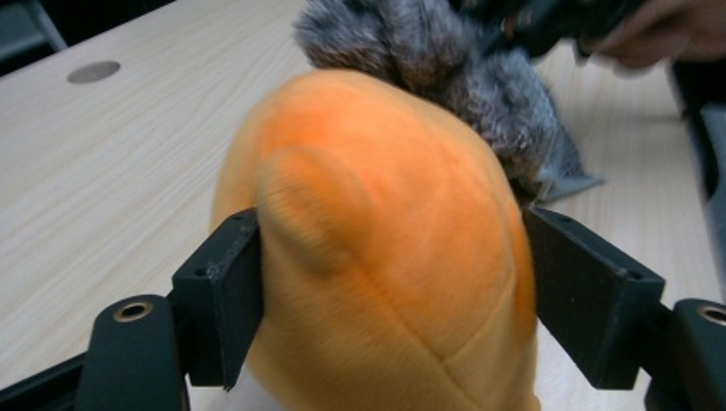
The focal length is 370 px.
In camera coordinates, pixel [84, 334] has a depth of 177 millimeters.
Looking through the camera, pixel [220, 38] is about 419 millimeters away.
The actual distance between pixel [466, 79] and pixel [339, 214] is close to 95 millimeters.
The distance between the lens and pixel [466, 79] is 141 millimeters.
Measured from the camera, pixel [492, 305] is 78 millimeters away.
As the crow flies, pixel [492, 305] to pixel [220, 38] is 444 millimeters.
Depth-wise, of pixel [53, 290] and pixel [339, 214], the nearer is pixel [339, 214].
